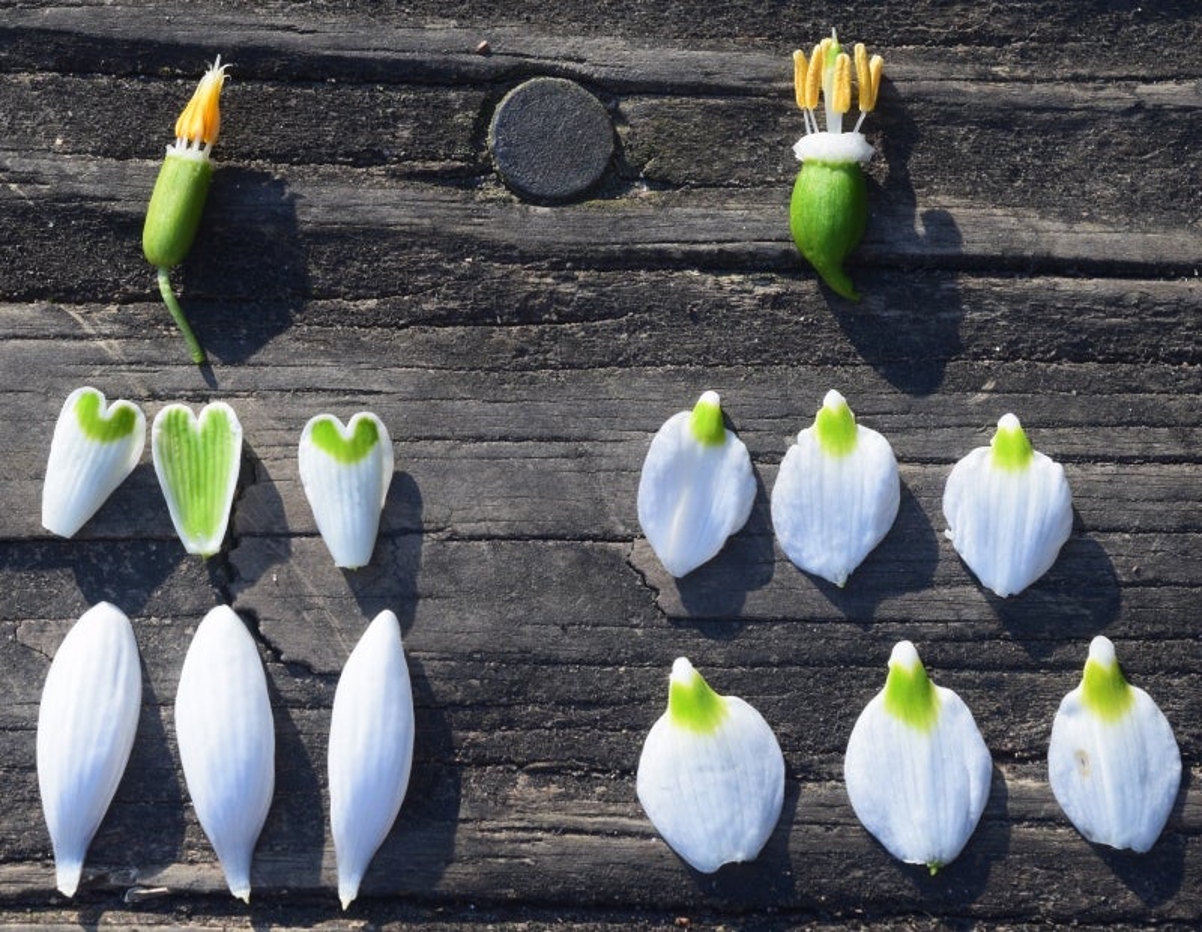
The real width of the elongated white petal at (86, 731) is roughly 0.3 in.
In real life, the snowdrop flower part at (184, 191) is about 0.9 in long.
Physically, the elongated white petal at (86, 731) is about 0.9 in in length.
